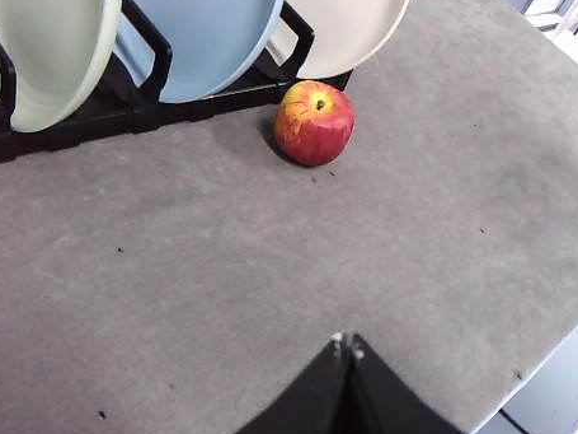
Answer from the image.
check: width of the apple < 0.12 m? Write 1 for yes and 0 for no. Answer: 1
